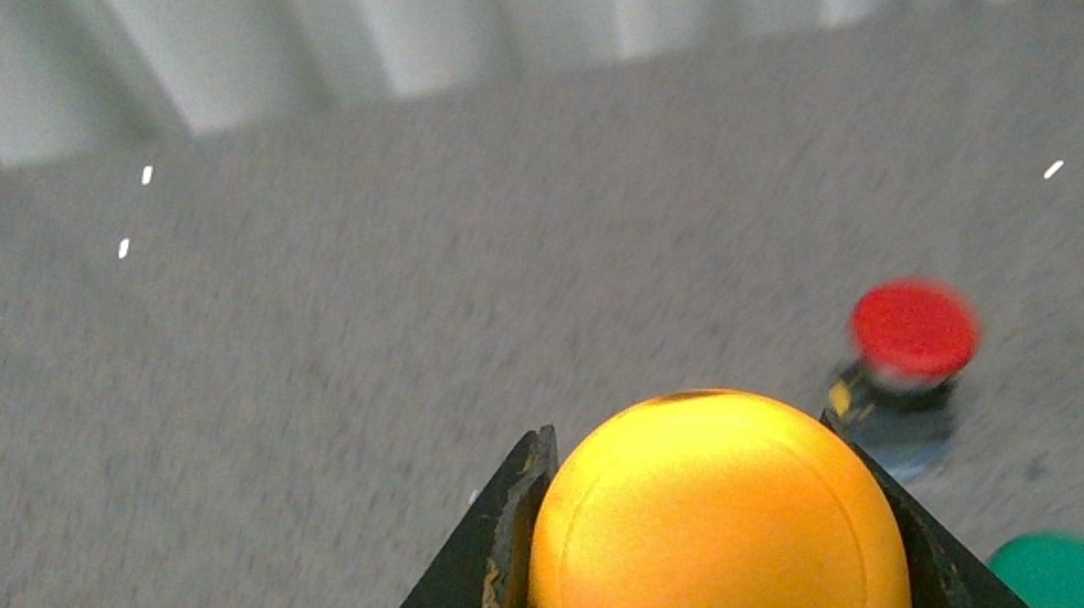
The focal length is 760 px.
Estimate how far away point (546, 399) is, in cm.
32.9
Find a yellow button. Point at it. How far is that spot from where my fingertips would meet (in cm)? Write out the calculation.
Where the fingertips would meet: pixel (669, 445), depth ≈ 10.2 cm
Yellow button: pixel (720, 582), depth ≈ 7.1 cm
Forward = object depth − fingertip depth = 7.1 − 10.2 = -3.1 cm
Right of the fingertips ≈ 0.2 cm
Down from the fingertips ≈ 0.7 cm
Distance = √(forward² + right² + down²) = √((-3.1)² + 0.2² + 0.7²) = 3.2 cm
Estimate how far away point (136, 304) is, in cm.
41.9
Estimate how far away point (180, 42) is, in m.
0.498
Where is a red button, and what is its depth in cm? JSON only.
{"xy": [913, 323], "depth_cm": 23.1}
